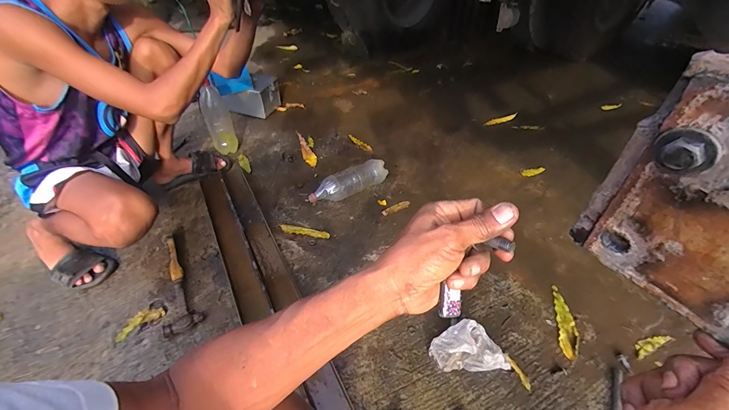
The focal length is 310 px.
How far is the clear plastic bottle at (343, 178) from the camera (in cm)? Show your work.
Opposite edges: (308, 199), (384, 166)
Physical size ≈ 30.1 cm
Size in pixels = √((384 − 308)² + (199 − 166)²) = 83 px
Distance = focal length × physical size / size in pixels = 310 × 30.1 / 83 = 112.4 cm
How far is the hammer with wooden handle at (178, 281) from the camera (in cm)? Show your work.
Opposite edges: (171, 234), (168, 338)
Physical size ≈ 28.5 cm
Size in pixels = √((171 − 168)² + (338 − 234)²) = 104 px
Distance = focal length × physical size / size in pixels = 310 × 28.5 / 104 = 85.0 cm
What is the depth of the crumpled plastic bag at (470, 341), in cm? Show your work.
Opposite edges: (428, 353), (504, 353)
Physical size ≈ 17.6 cm
Size in pixels = 504 − 428 = 76 px
Distance = focal length × physical size / size in pixels = 310 × 17.6 / 76 = 71.8 cm
